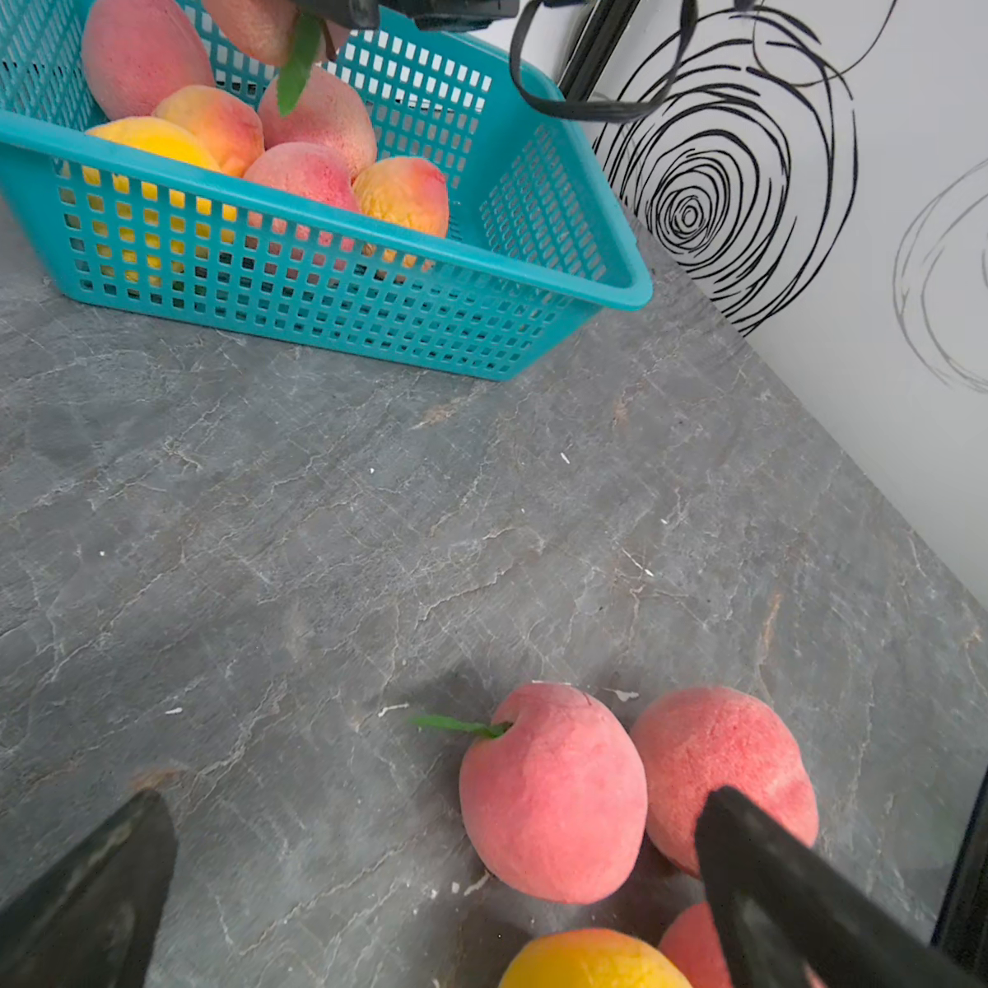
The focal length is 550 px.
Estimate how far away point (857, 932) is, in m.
0.063
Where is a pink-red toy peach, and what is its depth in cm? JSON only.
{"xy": [144, 56], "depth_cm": 32.5}
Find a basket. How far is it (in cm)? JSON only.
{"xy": [155, 238], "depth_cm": 26.3}
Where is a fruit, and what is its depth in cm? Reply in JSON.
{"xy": [550, 784], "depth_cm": 19.5}
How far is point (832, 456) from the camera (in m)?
0.534
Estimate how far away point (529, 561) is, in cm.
32.8
